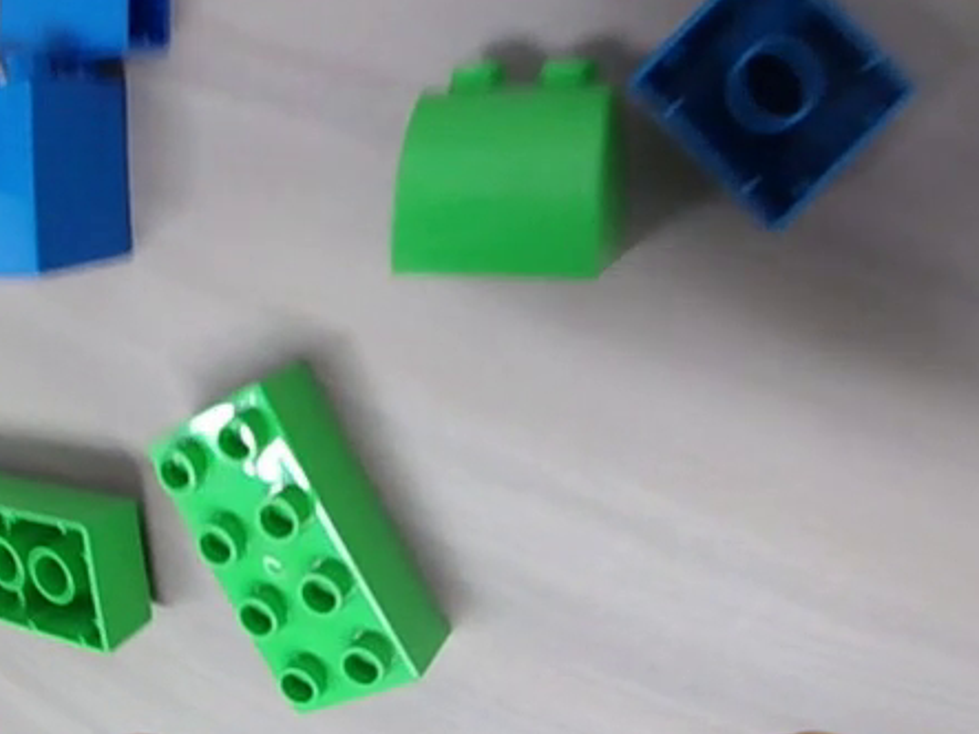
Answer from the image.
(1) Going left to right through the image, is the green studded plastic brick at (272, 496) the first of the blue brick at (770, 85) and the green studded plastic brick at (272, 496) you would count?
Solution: Yes.
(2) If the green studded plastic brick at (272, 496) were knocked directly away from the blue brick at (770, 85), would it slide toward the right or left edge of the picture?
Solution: Left.
